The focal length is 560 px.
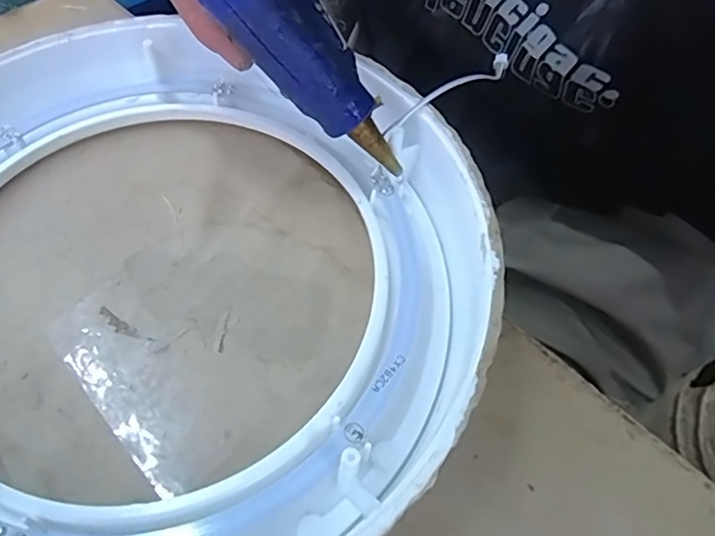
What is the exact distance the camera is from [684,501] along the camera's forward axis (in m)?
0.171

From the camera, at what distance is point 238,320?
186 millimetres

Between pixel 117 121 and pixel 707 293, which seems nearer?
pixel 117 121

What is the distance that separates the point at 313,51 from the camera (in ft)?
0.550

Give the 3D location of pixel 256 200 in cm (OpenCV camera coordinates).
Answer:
(-4.0, -2.7, 21.4)

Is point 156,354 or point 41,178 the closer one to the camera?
point 156,354

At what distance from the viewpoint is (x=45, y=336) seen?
0.176 m

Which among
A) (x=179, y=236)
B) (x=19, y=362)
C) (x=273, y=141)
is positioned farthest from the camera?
(x=273, y=141)

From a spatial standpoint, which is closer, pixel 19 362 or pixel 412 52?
pixel 19 362

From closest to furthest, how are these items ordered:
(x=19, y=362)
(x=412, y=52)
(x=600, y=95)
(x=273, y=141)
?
(x=19, y=362), (x=273, y=141), (x=600, y=95), (x=412, y=52)

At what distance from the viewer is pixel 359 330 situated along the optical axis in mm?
187

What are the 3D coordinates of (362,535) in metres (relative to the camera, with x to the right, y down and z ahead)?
(0.000, 0.055, 0.123)

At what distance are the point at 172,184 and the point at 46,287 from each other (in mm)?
62

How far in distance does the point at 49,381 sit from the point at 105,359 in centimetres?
1.8

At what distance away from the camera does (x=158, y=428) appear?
16.5 centimetres

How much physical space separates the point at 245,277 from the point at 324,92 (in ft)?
0.225

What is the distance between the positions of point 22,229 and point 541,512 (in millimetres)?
197

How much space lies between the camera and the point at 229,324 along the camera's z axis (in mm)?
185

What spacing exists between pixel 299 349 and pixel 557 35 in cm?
18.9

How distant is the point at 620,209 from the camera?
34.9 centimetres

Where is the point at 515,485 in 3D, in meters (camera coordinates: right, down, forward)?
(0.041, 0.059, 0.168)

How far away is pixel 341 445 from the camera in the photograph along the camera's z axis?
15.3 centimetres

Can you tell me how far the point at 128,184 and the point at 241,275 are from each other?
66mm
